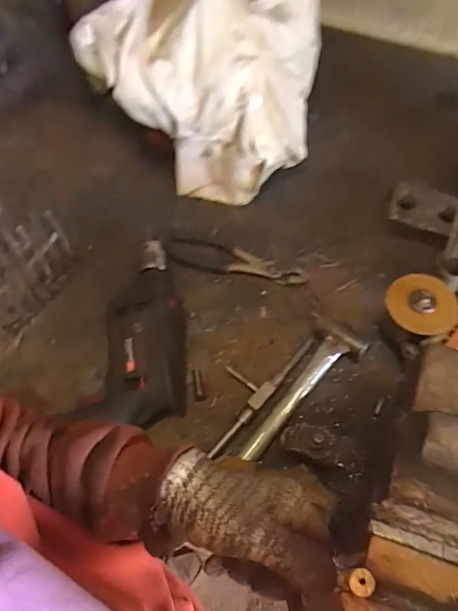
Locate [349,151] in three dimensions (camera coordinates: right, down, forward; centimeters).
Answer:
(17.9, -21.4, 68.9)

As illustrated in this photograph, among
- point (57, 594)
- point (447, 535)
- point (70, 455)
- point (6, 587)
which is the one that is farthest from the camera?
point (70, 455)

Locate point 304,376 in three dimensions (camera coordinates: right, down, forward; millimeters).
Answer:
(91, 89, 514)

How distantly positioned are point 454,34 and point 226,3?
478 millimetres

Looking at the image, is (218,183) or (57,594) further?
(218,183)

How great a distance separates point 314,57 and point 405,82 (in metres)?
0.180

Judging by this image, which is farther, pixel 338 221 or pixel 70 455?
pixel 338 221

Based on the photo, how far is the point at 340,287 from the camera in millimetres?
603

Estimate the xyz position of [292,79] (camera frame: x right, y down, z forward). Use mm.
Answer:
(86, -277, 628)

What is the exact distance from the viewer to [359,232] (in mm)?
643

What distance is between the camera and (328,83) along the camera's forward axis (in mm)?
770

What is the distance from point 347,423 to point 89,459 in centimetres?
30.7

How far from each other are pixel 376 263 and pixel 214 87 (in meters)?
0.297

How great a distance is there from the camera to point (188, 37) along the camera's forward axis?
580 mm

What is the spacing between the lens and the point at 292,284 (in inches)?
23.82

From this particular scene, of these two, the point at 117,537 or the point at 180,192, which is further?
the point at 180,192

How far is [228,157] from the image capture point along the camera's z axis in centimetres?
63.7

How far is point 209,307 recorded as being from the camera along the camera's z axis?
1.959 ft

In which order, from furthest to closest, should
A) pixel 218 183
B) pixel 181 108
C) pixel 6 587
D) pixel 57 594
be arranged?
pixel 218 183, pixel 181 108, pixel 57 594, pixel 6 587

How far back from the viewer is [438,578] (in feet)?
0.771

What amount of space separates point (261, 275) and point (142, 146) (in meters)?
0.269

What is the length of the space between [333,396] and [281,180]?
0.334 m

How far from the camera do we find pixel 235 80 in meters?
0.593
